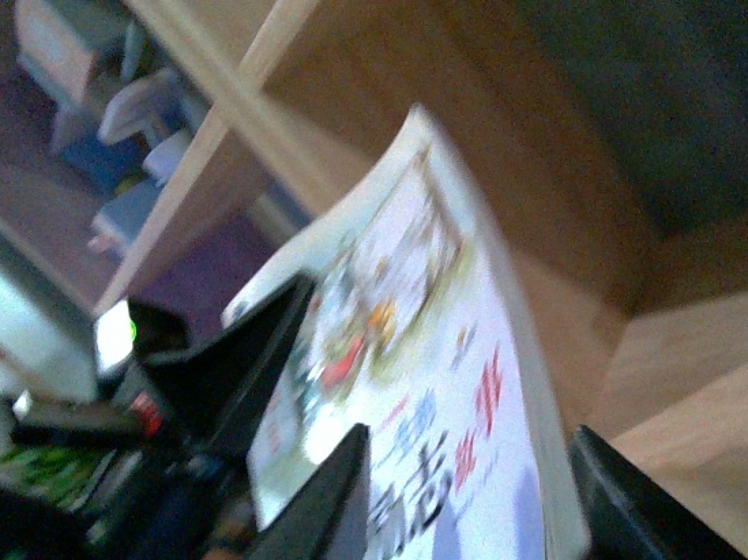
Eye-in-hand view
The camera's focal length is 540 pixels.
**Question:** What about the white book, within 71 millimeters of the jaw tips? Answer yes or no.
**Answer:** Yes.

